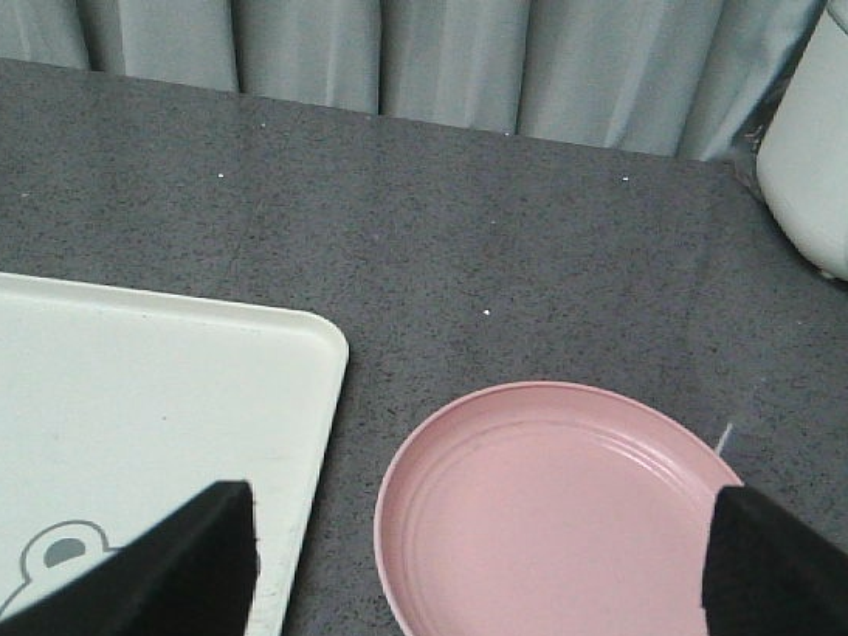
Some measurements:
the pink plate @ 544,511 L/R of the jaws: right
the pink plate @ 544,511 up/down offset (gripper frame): down: 15.3 centimeters
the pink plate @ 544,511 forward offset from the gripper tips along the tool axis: 24.3 centimeters
